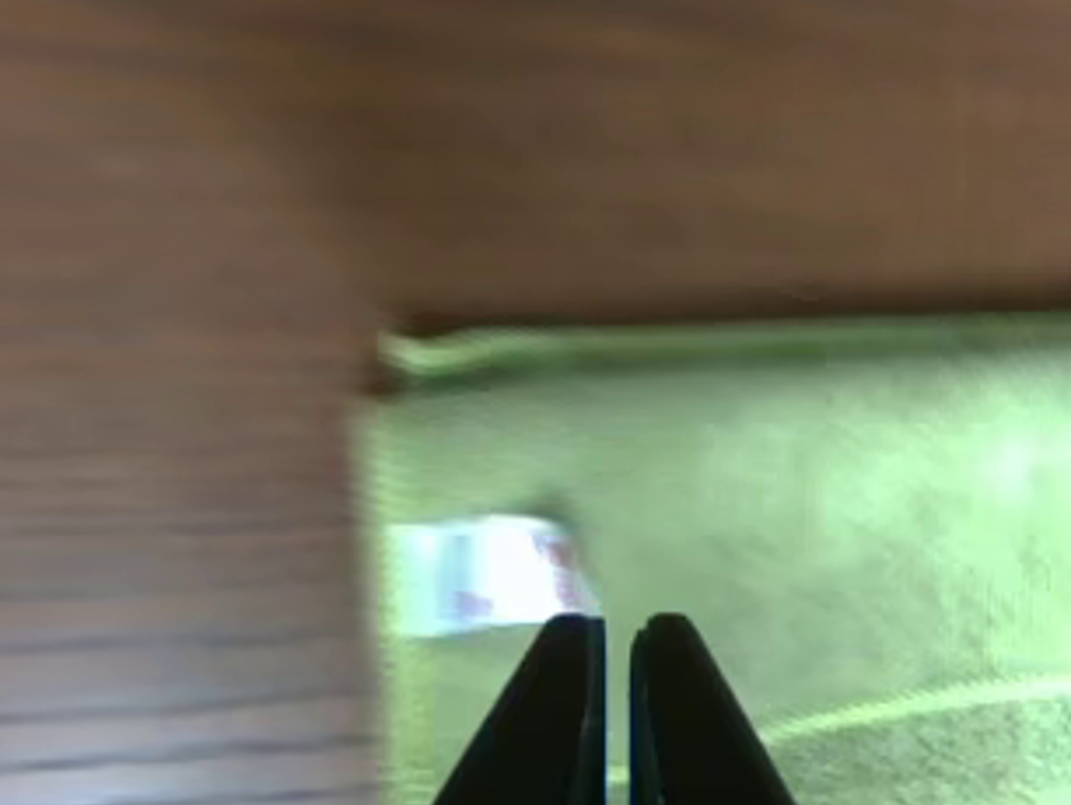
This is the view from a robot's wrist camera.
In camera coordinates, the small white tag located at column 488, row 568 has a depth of 23.0 centimeters.
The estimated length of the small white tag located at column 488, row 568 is 3.5 centimeters.
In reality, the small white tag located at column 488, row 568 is 2.1 centimeters wide.
